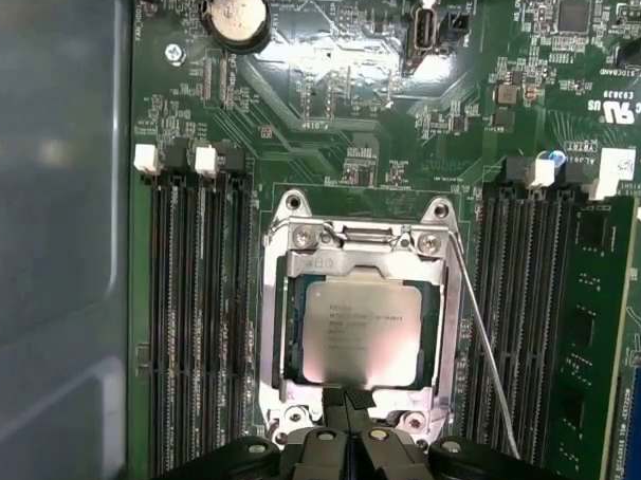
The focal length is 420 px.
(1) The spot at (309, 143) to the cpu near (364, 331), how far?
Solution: 7.4 centimeters
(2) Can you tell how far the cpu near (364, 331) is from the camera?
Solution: 15.6 centimeters
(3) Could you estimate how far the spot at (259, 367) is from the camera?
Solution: 16.3 centimeters
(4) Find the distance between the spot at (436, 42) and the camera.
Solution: 15.6 centimeters
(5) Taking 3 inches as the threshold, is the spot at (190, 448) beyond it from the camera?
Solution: Yes
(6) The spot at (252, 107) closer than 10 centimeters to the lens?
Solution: No
